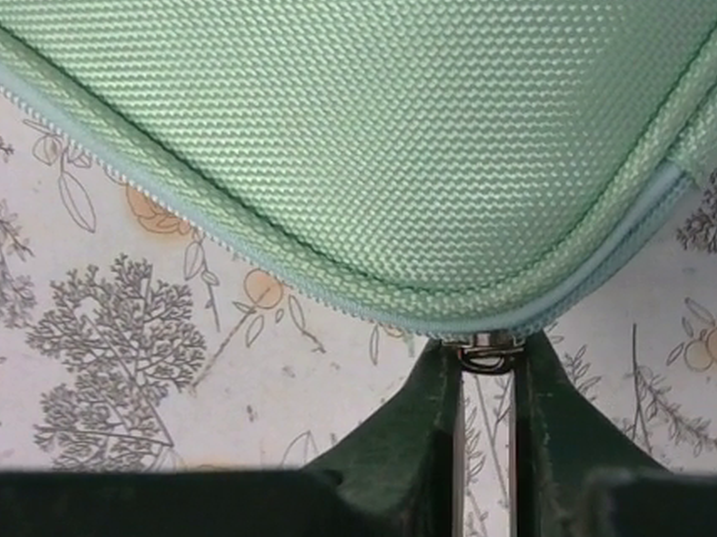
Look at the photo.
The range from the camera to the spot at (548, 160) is 0.109 m.
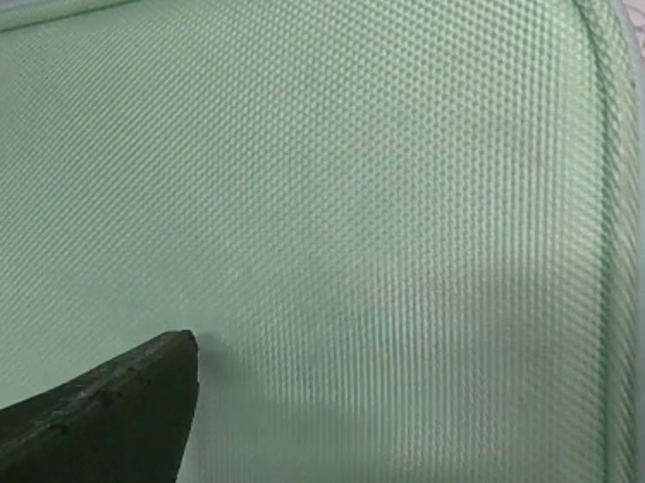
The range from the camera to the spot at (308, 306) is 0.151 m.
